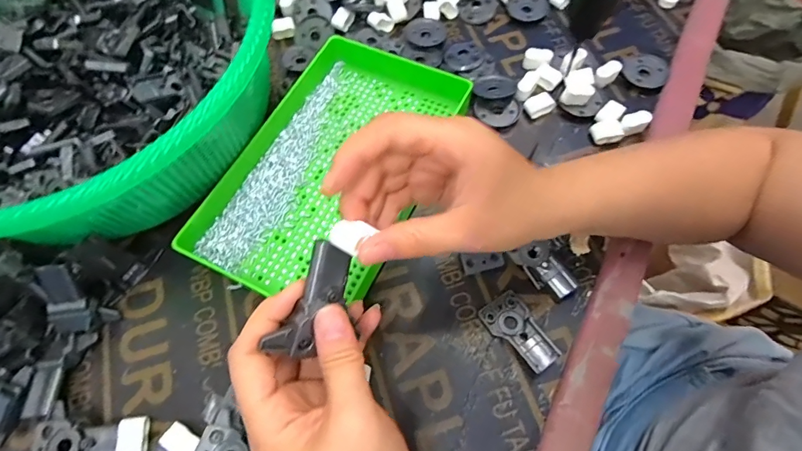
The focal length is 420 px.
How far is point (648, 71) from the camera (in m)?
0.41
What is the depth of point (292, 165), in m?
0.35
